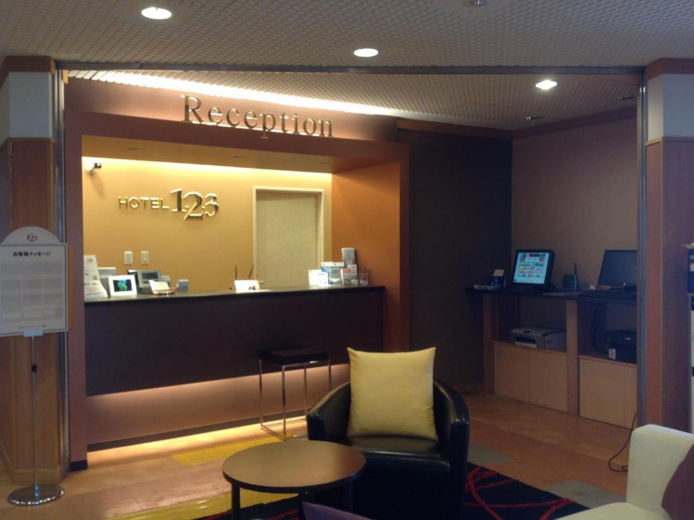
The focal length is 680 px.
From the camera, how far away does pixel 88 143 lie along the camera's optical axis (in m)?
4.94

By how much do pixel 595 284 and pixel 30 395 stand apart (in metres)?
4.88

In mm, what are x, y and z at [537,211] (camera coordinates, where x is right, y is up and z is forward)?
(1961, 505, 6971)

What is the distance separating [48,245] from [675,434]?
3.51 m

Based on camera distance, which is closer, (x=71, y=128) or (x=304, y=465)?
(x=304, y=465)

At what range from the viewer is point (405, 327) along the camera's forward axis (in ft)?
20.6

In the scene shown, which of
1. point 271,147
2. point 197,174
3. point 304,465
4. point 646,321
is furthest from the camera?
point 197,174

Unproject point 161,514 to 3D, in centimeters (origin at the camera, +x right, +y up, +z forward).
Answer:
(-104, -142, 377)

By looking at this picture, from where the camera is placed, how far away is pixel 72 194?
455cm

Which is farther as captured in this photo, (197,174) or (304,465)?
(197,174)

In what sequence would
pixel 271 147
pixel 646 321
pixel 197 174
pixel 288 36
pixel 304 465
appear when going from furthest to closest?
pixel 197 174
pixel 271 147
pixel 646 321
pixel 288 36
pixel 304 465

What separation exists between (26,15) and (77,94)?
143 cm

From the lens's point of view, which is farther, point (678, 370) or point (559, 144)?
point (559, 144)

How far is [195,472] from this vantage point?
4495mm

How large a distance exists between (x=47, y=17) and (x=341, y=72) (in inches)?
72.2

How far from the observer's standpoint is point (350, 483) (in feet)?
9.51

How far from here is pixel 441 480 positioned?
3397 millimetres

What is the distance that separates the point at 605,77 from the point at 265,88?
2.49 m

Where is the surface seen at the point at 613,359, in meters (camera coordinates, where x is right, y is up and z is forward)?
(2.25, -0.84, 5.71)

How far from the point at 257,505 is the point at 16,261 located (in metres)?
2.02

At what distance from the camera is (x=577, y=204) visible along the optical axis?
6.59 m

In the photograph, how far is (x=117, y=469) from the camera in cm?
461

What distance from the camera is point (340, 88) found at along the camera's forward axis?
204 inches
